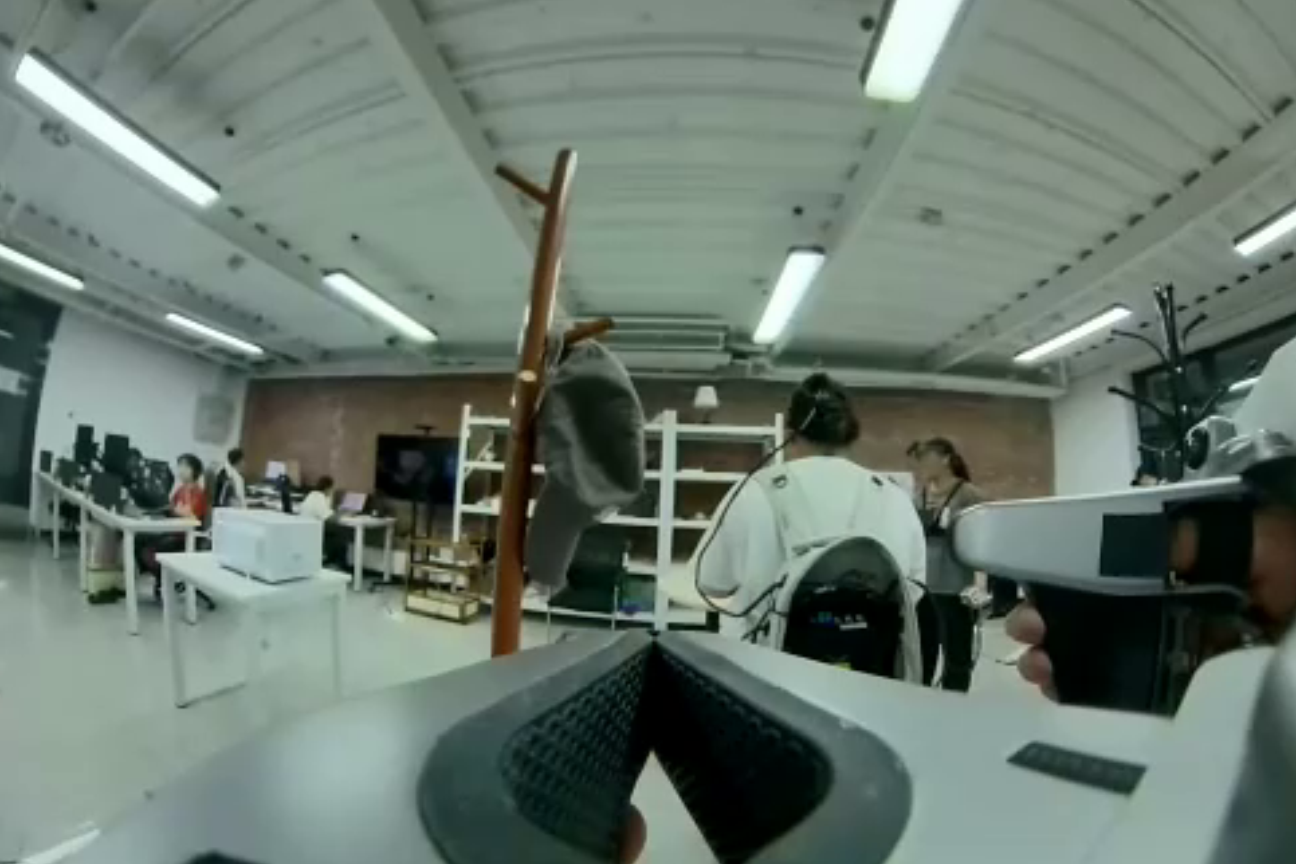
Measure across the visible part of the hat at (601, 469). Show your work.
Actual size ≈ 10.4 cm
Edge pixels: (546, 464), (642, 473)
Apparent size = √((642 − 546)² + (473 − 464)²) = 96 px
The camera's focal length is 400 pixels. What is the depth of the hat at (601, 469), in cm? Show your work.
Depth = focal length × actual size / apparent size = 400 × 10.4 / 96 = 43.3 cm
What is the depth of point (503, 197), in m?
1.923
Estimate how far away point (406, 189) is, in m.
1.926
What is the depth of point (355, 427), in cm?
409.2
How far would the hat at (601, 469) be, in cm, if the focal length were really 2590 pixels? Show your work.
Depth = focal length × actual size / apparent size = 2590 × 10.4 / 96 = 280.6 cm
